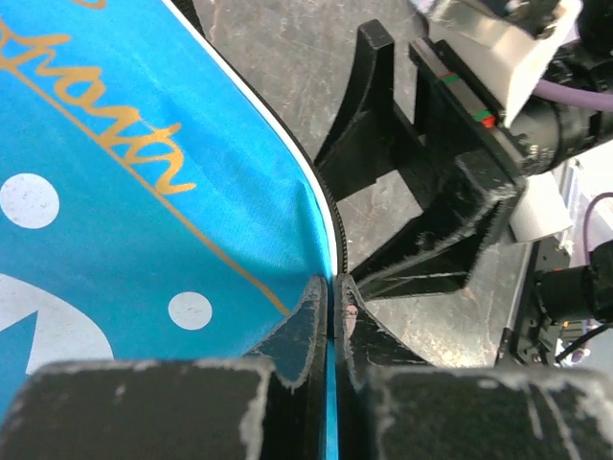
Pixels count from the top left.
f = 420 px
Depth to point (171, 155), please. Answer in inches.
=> 6.1
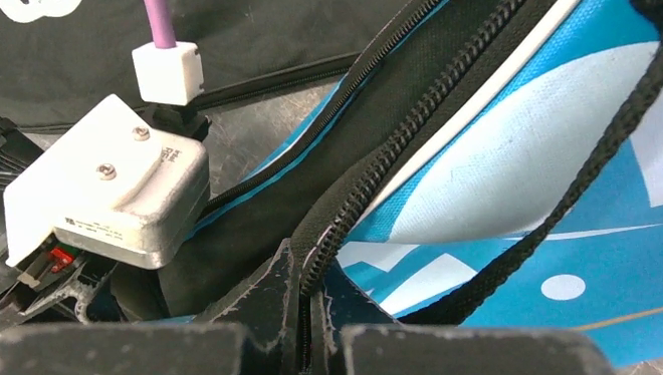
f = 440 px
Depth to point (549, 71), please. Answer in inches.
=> 4.0
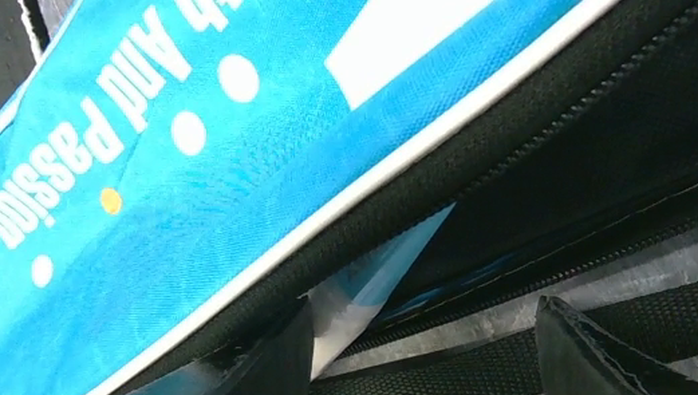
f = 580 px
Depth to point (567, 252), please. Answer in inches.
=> 5.8
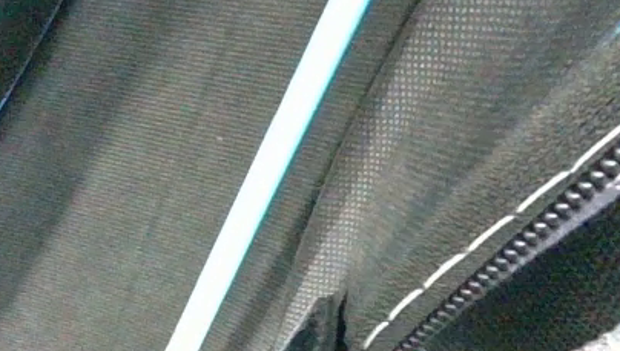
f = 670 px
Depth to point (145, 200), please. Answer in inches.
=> 9.0
